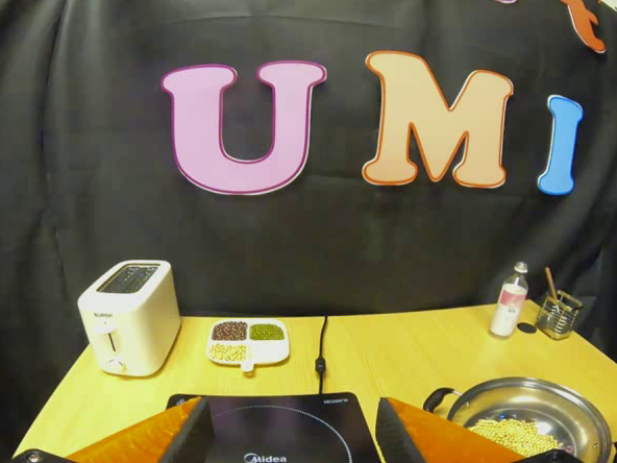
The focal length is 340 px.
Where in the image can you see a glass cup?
(556,315)

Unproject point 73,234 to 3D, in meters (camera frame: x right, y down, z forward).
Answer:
(-0.508, -0.006, 0.592)

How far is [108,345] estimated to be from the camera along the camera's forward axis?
0.427 m

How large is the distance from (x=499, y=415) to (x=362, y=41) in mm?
751

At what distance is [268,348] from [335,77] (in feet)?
1.902

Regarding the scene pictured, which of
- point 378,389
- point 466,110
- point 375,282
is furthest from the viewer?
point 375,282

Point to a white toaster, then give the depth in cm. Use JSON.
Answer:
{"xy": [129, 315], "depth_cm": 43.3}

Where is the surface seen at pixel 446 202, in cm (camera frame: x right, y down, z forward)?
(28.8, -7.2, 65.0)

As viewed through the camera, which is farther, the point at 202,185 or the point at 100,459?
the point at 202,185

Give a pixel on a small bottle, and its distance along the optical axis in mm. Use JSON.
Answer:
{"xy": [510, 299], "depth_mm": 581}

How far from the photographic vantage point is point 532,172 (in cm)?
63.9

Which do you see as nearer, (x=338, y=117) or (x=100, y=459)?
(x=100, y=459)

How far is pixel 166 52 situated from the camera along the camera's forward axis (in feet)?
1.698

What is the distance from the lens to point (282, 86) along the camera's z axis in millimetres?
552

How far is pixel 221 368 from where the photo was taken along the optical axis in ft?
1.689

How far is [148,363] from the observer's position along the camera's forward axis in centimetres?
46.0

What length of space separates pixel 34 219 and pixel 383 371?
0.785 meters

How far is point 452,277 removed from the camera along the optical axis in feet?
2.354

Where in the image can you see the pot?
(571,409)

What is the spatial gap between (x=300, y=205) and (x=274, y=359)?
0.327 meters

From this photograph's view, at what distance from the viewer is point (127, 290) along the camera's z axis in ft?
1.571
